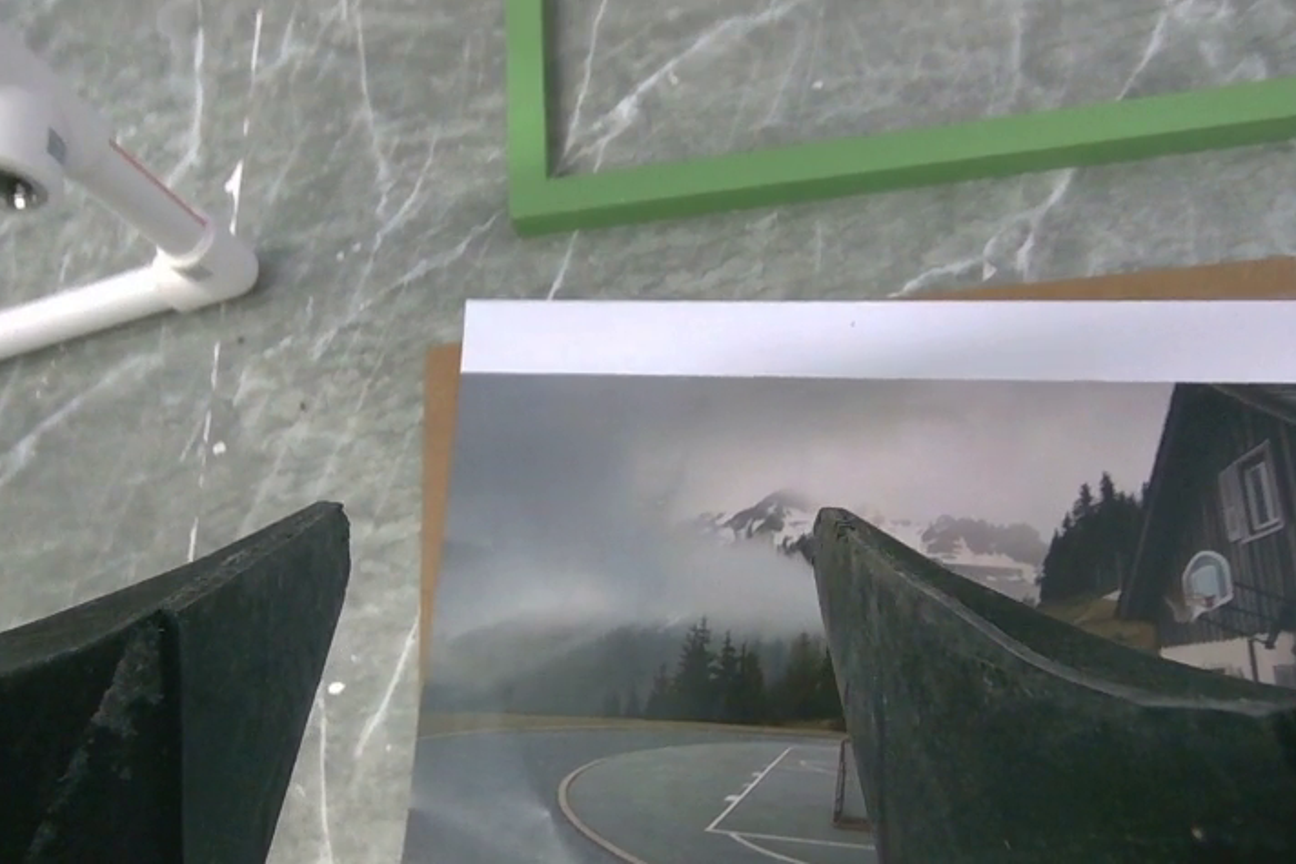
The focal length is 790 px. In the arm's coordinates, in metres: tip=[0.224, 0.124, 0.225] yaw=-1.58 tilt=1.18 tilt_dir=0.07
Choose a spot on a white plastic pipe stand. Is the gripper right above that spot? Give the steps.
White plastic pipe stand: pixel (22, 137)
Where the gripper would land: (693, 608)
Error right in the image ~ -0.213 m
Error up in the image ~ 0.152 m
Image right, in the arm's axes = (cos(yaw), sin(yaw)) = (cos(-1.58), sin(-1.58)) = (-0.009, -1.000)
Image up, in the arm's axes = (-sin(yaw), cos(yaw)) = (1.000, -0.009)
Move = error right * image right + error up * image up = -0.213 * (-0.009, -1.000) + 0.152 * (1.000, -0.009) = (0.154, 0.212) m
Target = tip + move = (0.224, 0.124) + (0.154, 0.212) = (0.378, 0.336) m
Length of the move = sqrt(0.154**2 + 0.212**2) = 0.262 m
Lined up (within 0.02 m)? 0.262 >= 0.02, so no
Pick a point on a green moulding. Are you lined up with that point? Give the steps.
Green moulding: pixel (1293, 108)
Where the gripper would land: (693, 608)
Error right in the image ~ 0.279 m
Error up in the image ~ 0.215 m
Image right, in the arm's axes = (cos(yaw), sin(yaw)) = (cos(-1.58), sin(-1.58)) = (-0.009, -1.000)
Image up, in the arm's axes = (-sin(yaw), cos(yaw)) = (1.000, -0.009)
Move = error right * image right + error up * image up = 0.279 * (-0.009, -1.000) + 0.215 * (1.000, -0.009) = (0.212, -0.281) m
Target = tip + move = (0.224, 0.124) + (0.212, -0.281) = (0.436, -0.157) m
Length of the move = sqrt(0.212**2 + (-0.281)**2) = 0.352 m
Lined up (within 0.02 m)? 0.352 >= 0.02, so no
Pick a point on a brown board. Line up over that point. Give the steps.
Brown board: pixel (1271, 277)
Where the gripper would land: (693, 608)
Error right in the image ~ 0.261 m
Error up in the image ~ 0.138 m
Image right, in the arm's axes = (cos(yaw), sin(yaw)) = (cos(-1.58), sin(-1.58)) = (-0.009, -1.000)
Image up, in the arm's axes = (-sin(yaw), cos(yaw)) = (1.000, -0.009)
Move = error right * image right + error up * image up = 0.261 * (-0.009, -1.000) + 0.138 * (1.000, -0.009) = (0.136, -0.262) m
Target = tip + move = (0.224, 0.124) + (0.136, -0.262) = (0.360, -0.138) m
Length of the move = sqrt(0.136**2 + (-0.262)**2) = 0.295 m
Lined up already (within 0.02 m)? 0.295 >= 0.02, so no
